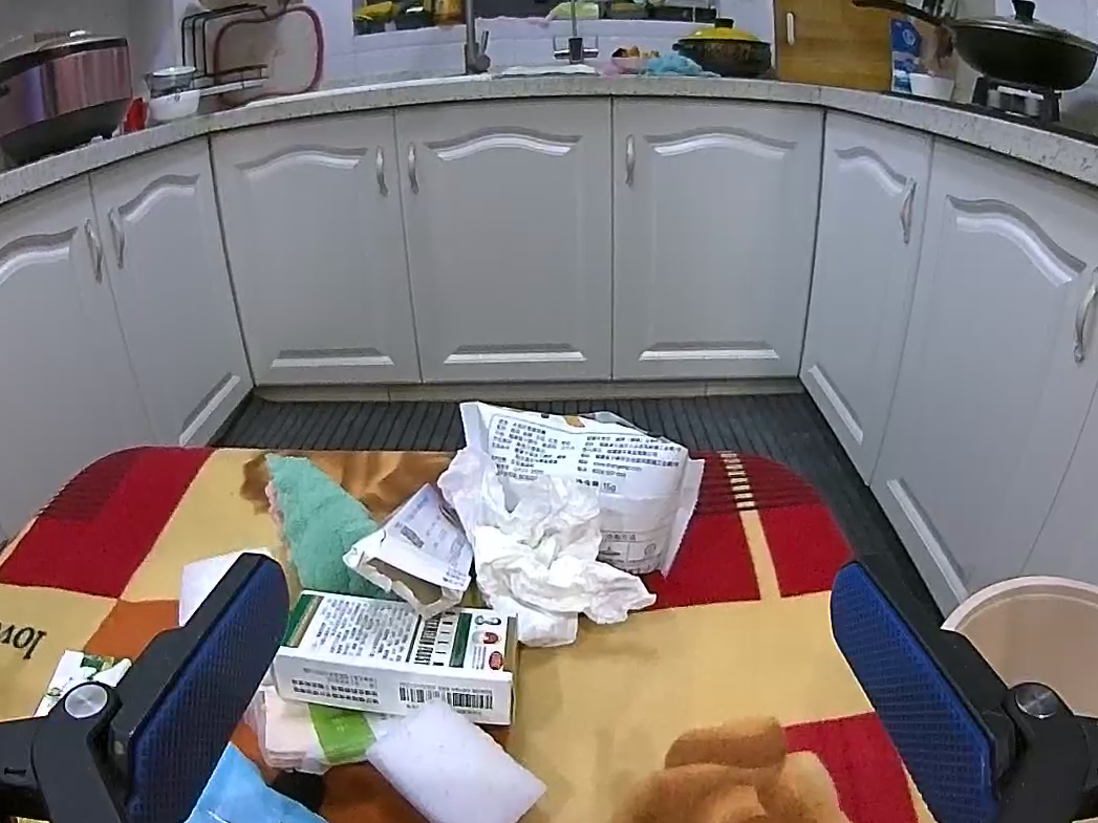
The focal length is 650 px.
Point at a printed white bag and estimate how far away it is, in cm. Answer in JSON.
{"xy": [596, 474], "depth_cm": 32.9}
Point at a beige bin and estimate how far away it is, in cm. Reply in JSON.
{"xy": [1070, 641], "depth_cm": 36.7}
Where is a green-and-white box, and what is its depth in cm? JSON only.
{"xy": [396, 653], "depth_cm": 24.8}
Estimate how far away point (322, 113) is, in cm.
125.3
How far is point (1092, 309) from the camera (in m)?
0.512
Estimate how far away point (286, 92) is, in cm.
172.7
